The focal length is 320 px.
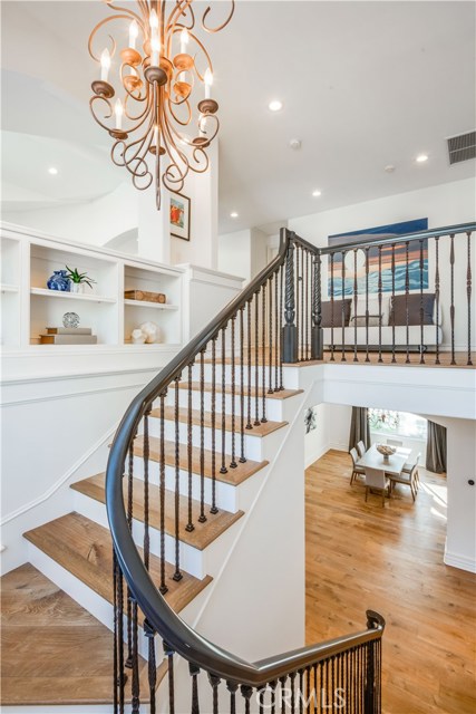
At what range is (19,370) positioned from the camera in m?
1.92

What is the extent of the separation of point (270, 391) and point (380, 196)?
15.8 ft

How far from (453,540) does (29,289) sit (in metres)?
5.65

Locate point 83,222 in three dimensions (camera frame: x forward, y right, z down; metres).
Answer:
(5.54, -2.65, -2.30)

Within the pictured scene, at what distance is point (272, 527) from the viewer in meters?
2.09

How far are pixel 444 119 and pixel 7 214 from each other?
6.85 m

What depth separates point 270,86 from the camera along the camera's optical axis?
10.0ft

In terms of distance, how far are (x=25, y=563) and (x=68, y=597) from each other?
19.1 inches

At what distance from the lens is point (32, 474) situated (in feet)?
6.49

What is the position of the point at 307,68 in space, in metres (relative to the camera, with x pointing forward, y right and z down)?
(2.88, 0.61, -2.56)

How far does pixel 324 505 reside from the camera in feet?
20.3

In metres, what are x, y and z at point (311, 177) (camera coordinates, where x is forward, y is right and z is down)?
(4.78, 1.09, -2.64)

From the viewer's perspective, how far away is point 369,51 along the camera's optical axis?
272cm

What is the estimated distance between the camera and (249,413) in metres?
2.02

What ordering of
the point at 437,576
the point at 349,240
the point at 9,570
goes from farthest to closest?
the point at 349,240 > the point at 437,576 > the point at 9,570

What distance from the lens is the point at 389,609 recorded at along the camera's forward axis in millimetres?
3703

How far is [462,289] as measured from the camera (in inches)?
190

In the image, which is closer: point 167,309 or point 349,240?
point 167,309

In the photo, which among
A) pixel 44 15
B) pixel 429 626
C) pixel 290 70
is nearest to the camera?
pixel 44 15

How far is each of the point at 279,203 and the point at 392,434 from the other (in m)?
6.57

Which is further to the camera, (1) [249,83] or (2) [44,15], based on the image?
(1) [249,83]

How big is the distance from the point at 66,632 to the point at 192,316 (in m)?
2.40

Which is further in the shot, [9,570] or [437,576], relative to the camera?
[437,576]
